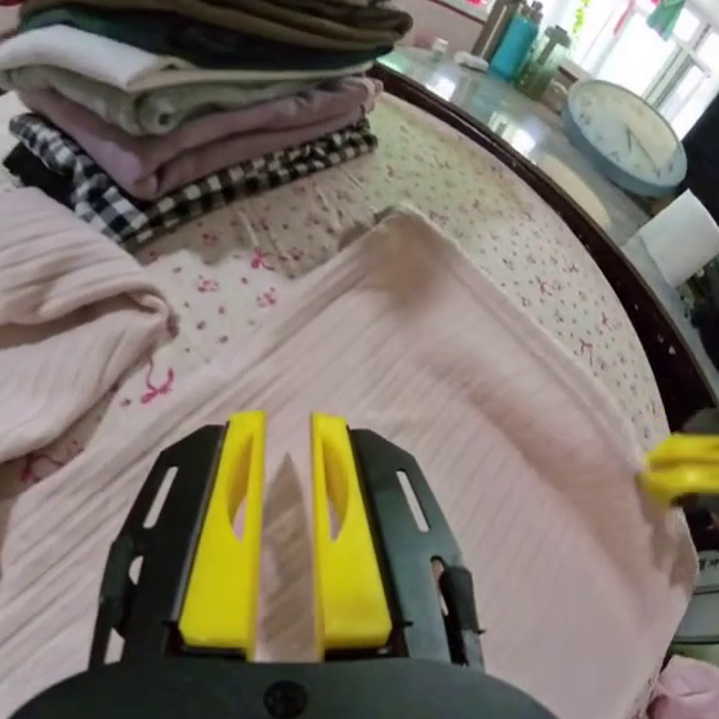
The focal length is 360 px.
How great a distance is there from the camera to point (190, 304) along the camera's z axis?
0.270 m

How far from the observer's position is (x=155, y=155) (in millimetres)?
235

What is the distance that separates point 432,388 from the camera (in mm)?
281

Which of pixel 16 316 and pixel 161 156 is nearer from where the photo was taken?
pixel 16 316

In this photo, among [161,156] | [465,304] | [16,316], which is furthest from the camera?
[465,304]

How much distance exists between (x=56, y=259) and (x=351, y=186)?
0.323 meters

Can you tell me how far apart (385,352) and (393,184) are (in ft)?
0.871

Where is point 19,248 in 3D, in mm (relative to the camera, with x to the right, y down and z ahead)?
(-233, -93, 179)

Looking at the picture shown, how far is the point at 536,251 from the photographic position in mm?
477

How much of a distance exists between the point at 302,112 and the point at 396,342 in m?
0.262

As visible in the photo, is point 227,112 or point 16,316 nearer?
point 16,316

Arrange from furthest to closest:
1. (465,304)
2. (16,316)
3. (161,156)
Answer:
(465,304), (161,156), (16,316)

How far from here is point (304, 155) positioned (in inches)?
14.95

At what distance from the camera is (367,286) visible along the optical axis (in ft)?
1.043

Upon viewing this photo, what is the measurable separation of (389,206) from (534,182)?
35.0 centimetres

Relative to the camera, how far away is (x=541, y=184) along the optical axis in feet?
1.880

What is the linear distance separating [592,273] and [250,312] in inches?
20.37

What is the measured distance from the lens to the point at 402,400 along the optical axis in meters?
0.267

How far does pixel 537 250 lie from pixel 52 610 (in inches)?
25.15

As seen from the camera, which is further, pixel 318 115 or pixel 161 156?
pixel 318 115

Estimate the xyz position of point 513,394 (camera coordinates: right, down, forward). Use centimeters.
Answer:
(13.3, 2.6, 30.1)

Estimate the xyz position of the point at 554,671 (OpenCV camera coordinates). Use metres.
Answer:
(0.182, 0.245, 0.210)

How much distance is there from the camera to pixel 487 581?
225 millimetres
